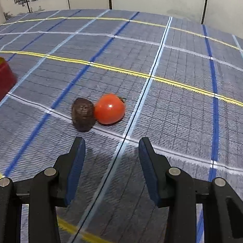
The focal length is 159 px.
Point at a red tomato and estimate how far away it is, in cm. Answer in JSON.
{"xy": [110, 109], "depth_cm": 16.5}
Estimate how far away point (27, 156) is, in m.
0.157
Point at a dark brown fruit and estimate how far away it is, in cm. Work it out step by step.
Pixel: (83, 114)
Endpoints: (81, 97), (85, 131)
Size in pixels = √((85 - 81)² + (131 - 97)²) = 34 px
Actual size ≈ 3.7 cm
Depth = focal length · actual size / size in pixels = 159 · 3.7 / 34 = 17.3 cm
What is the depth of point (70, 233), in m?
0.104
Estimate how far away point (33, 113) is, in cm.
19.8
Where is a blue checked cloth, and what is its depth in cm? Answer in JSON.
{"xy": [190, 119], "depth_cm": 17.8}
